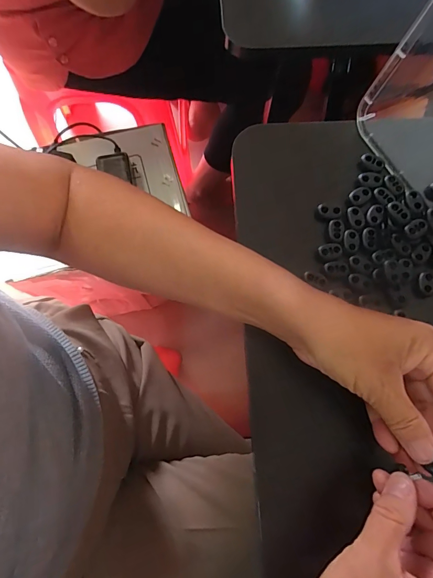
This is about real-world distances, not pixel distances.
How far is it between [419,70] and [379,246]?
22.7 cm

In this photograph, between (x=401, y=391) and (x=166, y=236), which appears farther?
(x=166, y=236)

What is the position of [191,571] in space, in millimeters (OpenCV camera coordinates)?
(-25, 282, 363)

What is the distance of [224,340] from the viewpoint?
3.693 feet

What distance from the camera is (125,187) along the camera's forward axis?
10.77 inches

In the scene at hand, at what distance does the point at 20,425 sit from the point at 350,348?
8.76 inches

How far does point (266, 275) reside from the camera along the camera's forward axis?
244mm

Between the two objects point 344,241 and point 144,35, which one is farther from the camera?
point 144,35

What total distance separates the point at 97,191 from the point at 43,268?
415mm

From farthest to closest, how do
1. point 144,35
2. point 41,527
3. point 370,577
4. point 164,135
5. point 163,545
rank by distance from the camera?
point 164,135, point 144,35, point 163,545, point 41,527, point 370,577

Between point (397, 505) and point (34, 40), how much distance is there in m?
0.708

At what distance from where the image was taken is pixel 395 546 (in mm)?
210

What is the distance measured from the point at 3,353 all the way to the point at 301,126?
304mm

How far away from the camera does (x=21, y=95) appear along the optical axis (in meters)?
0.761

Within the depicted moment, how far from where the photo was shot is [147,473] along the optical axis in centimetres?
41.4

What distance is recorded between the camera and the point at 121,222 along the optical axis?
262 mm

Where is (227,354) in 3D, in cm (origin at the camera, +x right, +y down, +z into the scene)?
(3.3, 20.3, 113.0)

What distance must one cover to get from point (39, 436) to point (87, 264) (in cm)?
13.2

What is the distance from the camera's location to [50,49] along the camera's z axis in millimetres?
557

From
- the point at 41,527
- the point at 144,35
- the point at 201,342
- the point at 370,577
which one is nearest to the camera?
the point at 370,577

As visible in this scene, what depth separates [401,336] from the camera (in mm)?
229

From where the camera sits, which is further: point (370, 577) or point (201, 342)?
point (201, 342)

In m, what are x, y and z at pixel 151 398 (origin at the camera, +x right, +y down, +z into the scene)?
(-0.079, 0.133, 0.441)
